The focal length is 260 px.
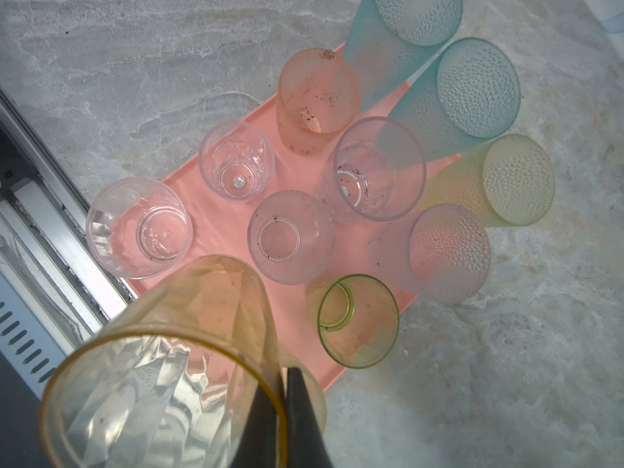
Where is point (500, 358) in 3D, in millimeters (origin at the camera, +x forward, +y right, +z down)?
(364, 235, 148)

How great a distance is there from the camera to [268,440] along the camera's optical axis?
0.207ft

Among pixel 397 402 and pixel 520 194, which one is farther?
pixel 397 402

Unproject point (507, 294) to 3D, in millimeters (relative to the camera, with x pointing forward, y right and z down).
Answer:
(373, 249, 73)

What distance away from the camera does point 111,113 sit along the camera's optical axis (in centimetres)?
25.5

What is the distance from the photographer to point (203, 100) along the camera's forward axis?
0.282m

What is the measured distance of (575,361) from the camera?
1.291 feet

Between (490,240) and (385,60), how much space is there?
0.263 meters

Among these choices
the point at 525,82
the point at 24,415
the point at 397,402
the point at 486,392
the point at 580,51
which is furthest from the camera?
the point at 580,51

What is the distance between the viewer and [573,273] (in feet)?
1.324

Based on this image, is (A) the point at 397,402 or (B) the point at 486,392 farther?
(B) the point at 486,392

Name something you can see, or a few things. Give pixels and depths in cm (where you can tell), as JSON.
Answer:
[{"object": "amber faceted glass", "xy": [168, 356]}, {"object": "tray", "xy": [217, 218], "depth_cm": 27.5}]

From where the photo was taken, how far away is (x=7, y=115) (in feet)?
0.750

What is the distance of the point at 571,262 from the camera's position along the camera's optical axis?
1.327 ft

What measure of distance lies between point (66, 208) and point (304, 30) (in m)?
0.326

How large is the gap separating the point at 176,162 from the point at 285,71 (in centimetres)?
14.4

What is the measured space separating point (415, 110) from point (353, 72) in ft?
0.205

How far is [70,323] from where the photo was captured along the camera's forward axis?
0.758 feet
